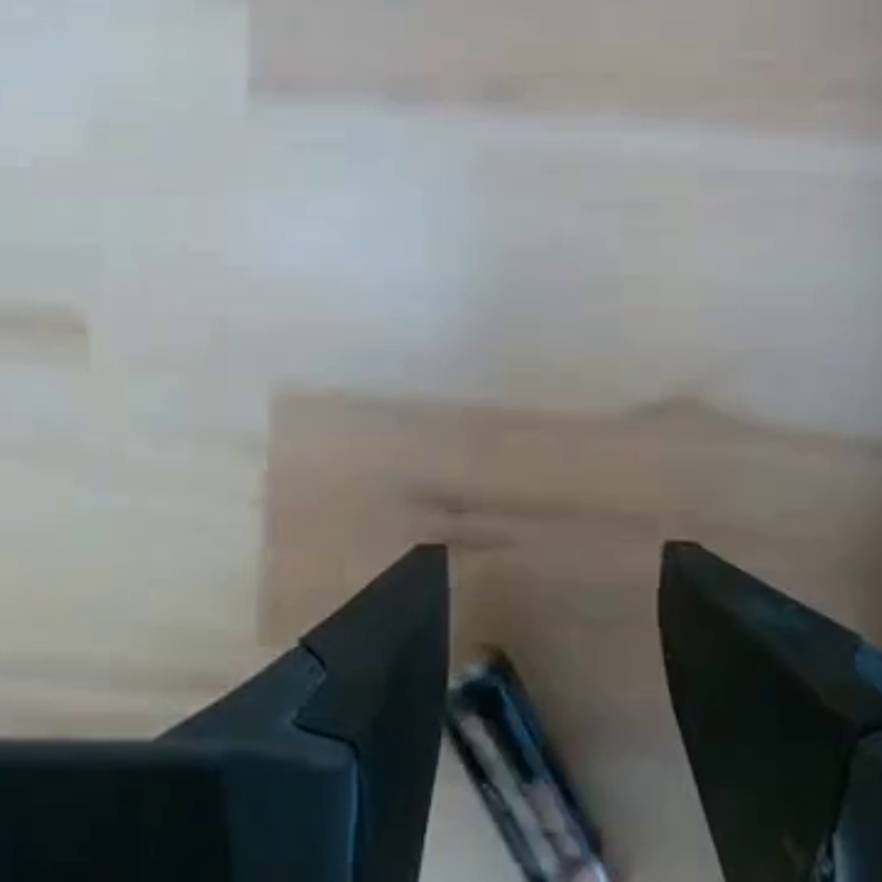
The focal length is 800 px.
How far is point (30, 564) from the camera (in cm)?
13.2
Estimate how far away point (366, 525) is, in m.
0.126
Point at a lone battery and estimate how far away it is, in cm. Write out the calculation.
Pixel: (518, 760)
Endpoints: (483, 801), (557, 763)
Apparent size = sqrt((557 - 483)^2 + (801 - 763)^2) = 83 px
True size ≈ 1.3 cm
Depth = focal length * true size / apparent size = 800 * 1.3 / 83 = 12.5 cm
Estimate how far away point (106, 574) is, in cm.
13.1
